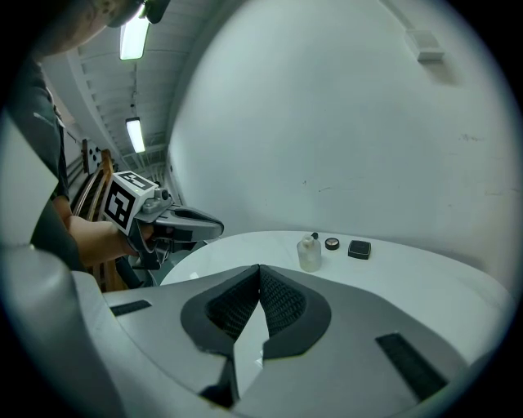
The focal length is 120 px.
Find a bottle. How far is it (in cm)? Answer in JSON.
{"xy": [310, 254], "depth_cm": 31.0}
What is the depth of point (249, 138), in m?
0.576
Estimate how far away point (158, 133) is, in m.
1.918
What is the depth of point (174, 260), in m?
1.966
